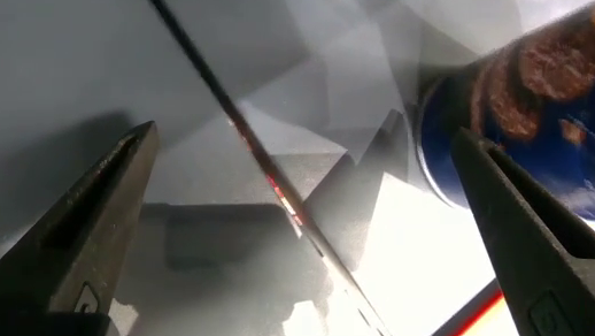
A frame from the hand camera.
[request] depth of the can located at (x=562, y=98)
Report lengths in cm.
[reply] 9.0 centimetres
[request] depth of the spot at pixel (x=302, y=327)
Report lengths in cm.
[reply] 14.4 centimetres
[request] depth of the spot at pixel (x=396, y=213)
Report lengths in cm.
[reply] 15.8 centimetres
[request] depth of the spot at pixel (x=16, y=313)
Report lengths in cm.
[reply] 6.2 centimetres
[request] depth of the spot at pixel (x=193, y=318)
Report lengths in cm.
[reply] 13.4 centimetres
[request] depth of the spot at pixel (x=111, y=124)
Report lengths in cm.
[reply] 13.1 centimetres
[request] What's the range from the camera to the spot at pixel (x=185, y=5) (cm)?
[reply] 14.0 centimetres
